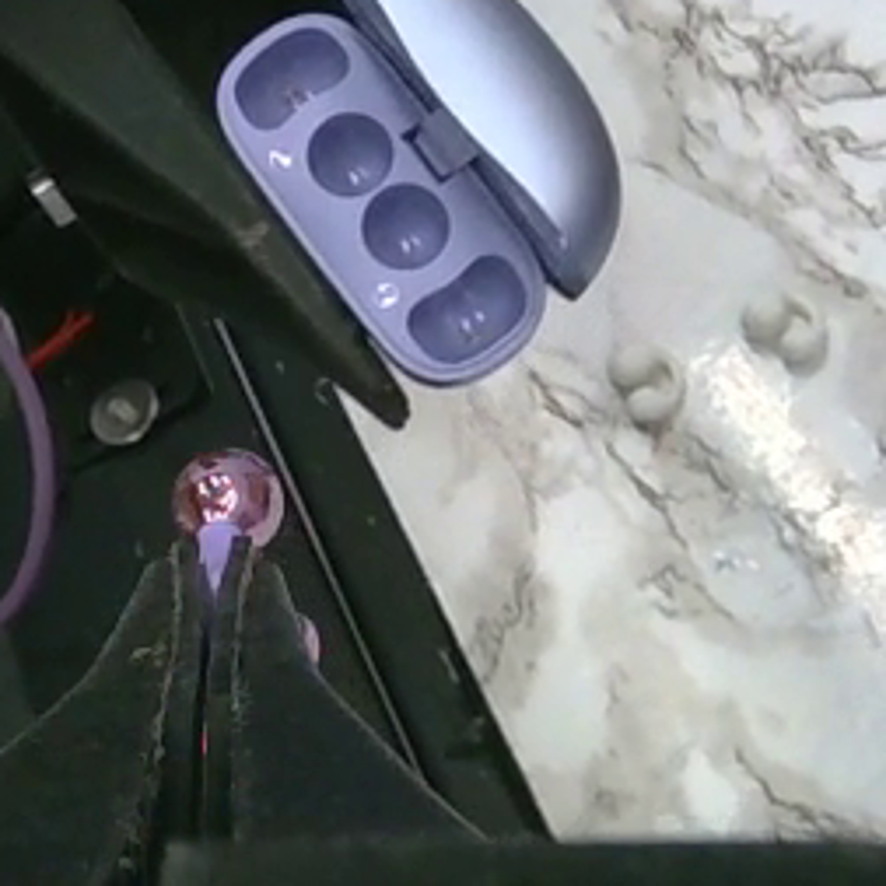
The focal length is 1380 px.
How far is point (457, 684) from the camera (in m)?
0.459
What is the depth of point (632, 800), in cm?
41.3
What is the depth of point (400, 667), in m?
0.469
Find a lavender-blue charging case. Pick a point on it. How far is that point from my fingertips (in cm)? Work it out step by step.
Where the fingertips would meet: pixel (222, 585), depth ≈ 14.9 cm
Lavender-blue charging case: pixel (428, 148), depth ≈ 21.1 cm
Forward = object depth - fingertip depth = 21.1 - 14.9 = 6.2 cm
Right of the fingertips ≈ 2.9 cm
Down from the fingertips ≈ -5.9 cm
Distance = sqrt(forward^2 + right^2 + down^2) = sqrt(6.2^2 + 2.9^2 + (-5.9)^2) = 9.0 cm
